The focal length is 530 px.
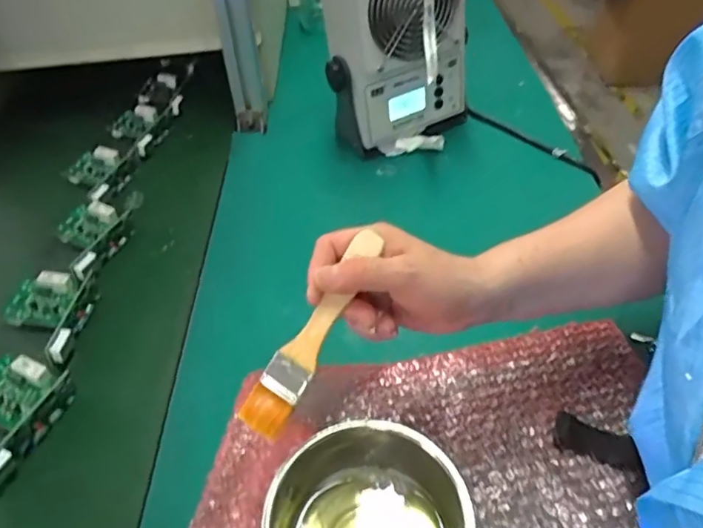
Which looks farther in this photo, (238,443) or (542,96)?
(542,96)

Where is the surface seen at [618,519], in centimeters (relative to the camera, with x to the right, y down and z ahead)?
(18.3, 17.6, 36.7)

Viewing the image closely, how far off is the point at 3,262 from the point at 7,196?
97mm

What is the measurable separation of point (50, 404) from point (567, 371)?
0.438 m

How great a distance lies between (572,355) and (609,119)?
181.9 centimetres

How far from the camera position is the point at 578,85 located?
2183 millimetres

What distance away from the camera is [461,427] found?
42.2cm

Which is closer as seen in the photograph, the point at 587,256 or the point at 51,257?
the point at 587,256

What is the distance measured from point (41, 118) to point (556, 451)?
2.872 feet

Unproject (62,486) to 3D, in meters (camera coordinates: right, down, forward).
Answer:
(-0.230, 0.178, 0.414)

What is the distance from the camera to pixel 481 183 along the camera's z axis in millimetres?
680

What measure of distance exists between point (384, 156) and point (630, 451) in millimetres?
426

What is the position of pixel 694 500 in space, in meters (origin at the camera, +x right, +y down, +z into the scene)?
(0.125, 0.086, 0.196)

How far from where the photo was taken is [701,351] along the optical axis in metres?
0.241

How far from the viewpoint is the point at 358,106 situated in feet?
2.049

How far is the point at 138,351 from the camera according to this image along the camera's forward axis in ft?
1.807

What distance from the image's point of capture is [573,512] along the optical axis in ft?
1.219

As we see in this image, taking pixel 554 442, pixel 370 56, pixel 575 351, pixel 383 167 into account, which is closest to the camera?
pixel 554 442

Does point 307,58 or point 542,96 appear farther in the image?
point 307,58

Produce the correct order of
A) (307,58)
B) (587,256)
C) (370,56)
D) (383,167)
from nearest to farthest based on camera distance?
(587,256)
(370,56)
(383,167)
(307,58)

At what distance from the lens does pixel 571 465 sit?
0.396 m

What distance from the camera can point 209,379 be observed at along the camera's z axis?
19.26 inches

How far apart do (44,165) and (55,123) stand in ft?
0.314
